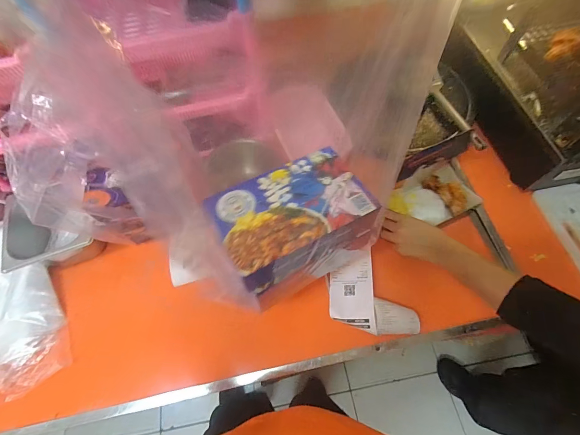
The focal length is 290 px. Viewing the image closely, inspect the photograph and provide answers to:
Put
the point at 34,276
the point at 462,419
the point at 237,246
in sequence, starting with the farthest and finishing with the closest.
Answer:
the point at 462,419
the point at 34,276
the point at 237,246

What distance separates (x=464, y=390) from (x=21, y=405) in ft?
4.756

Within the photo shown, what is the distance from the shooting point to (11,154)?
428mm

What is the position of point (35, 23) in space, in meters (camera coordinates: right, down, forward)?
(-0.400, -0.305, 0.463)

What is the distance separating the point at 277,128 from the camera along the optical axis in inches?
27.17

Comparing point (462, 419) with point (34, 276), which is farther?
point (462, 419)

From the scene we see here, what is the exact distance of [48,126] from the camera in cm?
47.7

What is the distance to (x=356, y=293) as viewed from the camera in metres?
0.545

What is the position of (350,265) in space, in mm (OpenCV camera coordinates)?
(119, 94, 575)

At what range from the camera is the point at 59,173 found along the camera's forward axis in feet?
1.676

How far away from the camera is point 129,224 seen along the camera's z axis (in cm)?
64.8

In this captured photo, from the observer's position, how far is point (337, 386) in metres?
1.319

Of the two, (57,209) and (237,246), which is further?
(57,209)

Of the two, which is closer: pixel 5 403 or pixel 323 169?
pixel 323 169

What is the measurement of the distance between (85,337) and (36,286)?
0.148m

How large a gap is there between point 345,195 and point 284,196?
0.234 ft

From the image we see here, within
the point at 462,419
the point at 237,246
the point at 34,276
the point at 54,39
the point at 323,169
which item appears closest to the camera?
the point at 237,246

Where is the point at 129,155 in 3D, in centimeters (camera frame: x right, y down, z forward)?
(-33.1, -12.8, 60.6)

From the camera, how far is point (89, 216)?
580 mm

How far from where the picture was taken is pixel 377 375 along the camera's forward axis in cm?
132.4

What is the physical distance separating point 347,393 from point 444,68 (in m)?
1.284

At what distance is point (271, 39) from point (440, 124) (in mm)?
439

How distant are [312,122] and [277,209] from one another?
418mm
